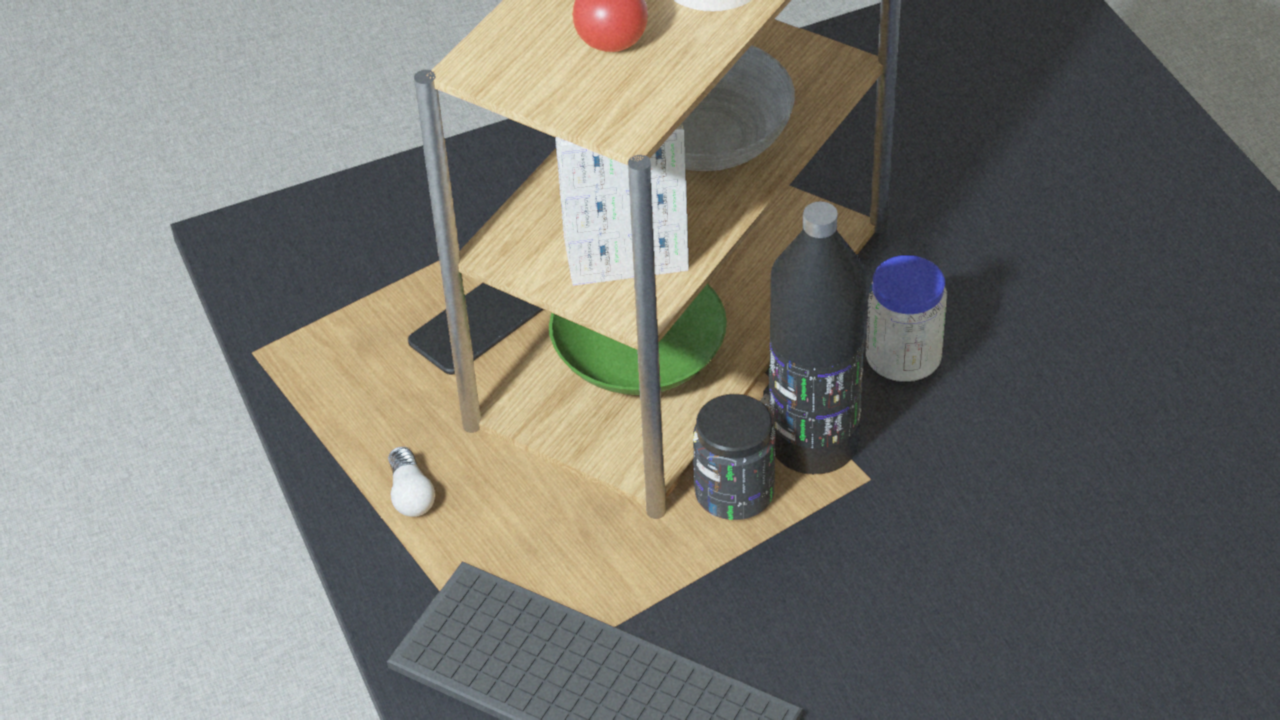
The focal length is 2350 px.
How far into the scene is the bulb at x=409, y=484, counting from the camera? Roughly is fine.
Approximately 2.2 m
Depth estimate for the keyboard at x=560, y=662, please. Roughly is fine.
Approximately 2.1 m
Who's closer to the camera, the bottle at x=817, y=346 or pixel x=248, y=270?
The bottle at x=817, y=346
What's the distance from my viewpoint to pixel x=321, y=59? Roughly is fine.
Approximately 3.9 m
